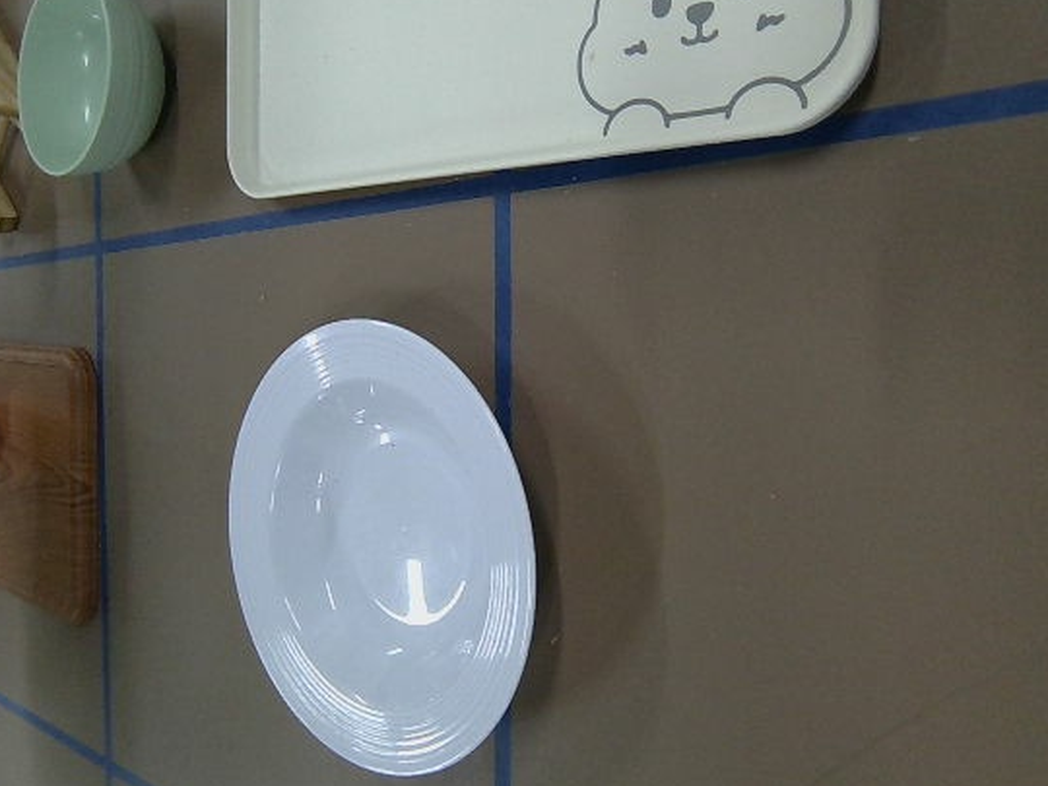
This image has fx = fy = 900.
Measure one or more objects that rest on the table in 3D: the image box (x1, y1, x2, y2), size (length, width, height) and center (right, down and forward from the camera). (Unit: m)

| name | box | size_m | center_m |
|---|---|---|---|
| white plate | [229, 320, 536, 774] | [0.218, 0.206, 0.034] | [-0.071, 0.075, 0.458] |

